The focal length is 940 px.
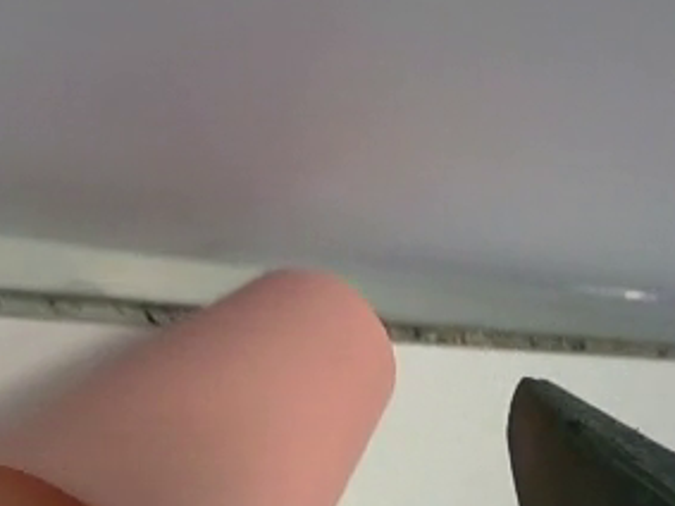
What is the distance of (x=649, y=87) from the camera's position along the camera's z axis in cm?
25.7

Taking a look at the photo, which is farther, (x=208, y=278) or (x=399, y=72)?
(x=208, y=278)

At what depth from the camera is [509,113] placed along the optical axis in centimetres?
26.2

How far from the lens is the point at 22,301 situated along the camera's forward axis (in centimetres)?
27.3

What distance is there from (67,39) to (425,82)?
89 millimetres

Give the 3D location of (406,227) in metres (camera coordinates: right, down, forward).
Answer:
(0.025, -0.009, 0.356)

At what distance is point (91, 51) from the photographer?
19.5 cm

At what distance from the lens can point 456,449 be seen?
0.40 meters

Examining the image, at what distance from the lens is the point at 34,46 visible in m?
0.19

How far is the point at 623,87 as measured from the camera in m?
0.25

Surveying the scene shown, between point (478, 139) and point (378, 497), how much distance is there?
15.0 centimetres

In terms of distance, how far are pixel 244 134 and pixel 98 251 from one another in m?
0.08

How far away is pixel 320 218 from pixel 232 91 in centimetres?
11.2

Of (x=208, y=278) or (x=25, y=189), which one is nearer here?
(x=25, y=189)

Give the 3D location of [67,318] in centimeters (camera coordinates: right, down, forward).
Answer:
(-8.2, 2.0, 27.8)

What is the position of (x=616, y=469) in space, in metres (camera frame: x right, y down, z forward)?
(0.031, 0.024, 0.106)

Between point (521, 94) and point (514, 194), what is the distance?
0.295ft

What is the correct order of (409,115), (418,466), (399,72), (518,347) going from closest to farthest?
(399,72), (409,115), (418,466), (518,347)

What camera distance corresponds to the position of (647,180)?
1.127 feet

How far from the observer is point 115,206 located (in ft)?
0.92

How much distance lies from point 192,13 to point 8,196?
10.4cm

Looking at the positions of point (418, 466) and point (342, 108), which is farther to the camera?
point (418, 466)

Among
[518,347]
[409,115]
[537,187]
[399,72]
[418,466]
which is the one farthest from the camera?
[518,347]
